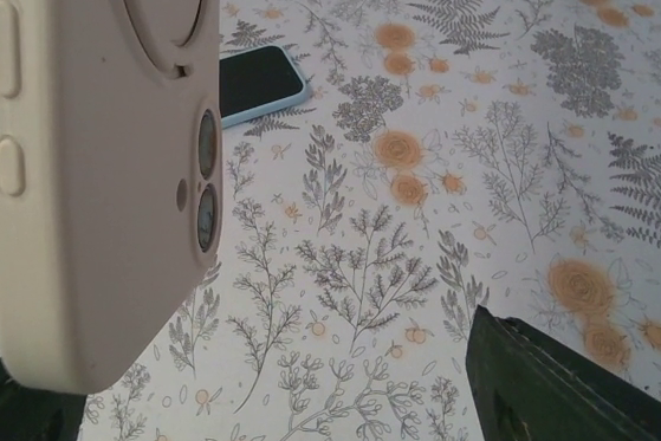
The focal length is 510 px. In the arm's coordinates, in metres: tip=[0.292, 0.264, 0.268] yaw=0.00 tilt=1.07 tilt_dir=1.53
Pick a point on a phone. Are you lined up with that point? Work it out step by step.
Phone: at (206, 218)
Where the gripper would land if it went straight down: below the picture
Error right in the picture ≈ -0.018 m
Error up in the picture ≈ 0.031 m
Picture right, in the arm's axes = (cos(yaw), sin(yaw)) = (cos(0.00), sin(0.00)) = (1.000, 0.000)
Picture up, in the arm's axes = (-sin(yaw), cos(yaw)) = (0.000, 1.000)
Move = error right × picture right + error up × picture up = -0.018 × (1.000, 0.000) + 0.031 × (0.000, 1.000) = (-0.018, 0.031) m
Target = tip + move = (0.292, 0.264) + (-0.018, 0.031) = (0.274, 0.295) m
Length of the move = √((-0.018)² + 0.031²) = 0.036 m
Lined up (within 0.02 m)? 0.036 ≥ 0.02, so no
